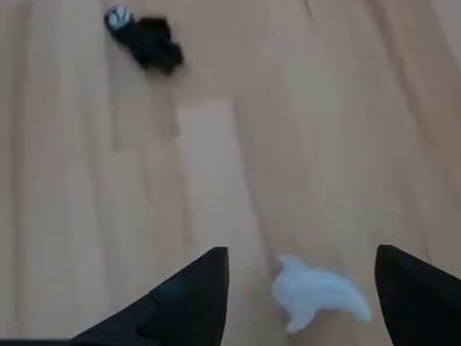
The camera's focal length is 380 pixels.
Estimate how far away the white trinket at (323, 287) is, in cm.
13.8
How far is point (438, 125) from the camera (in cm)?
15.0
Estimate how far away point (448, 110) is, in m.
0.152
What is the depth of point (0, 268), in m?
0.143
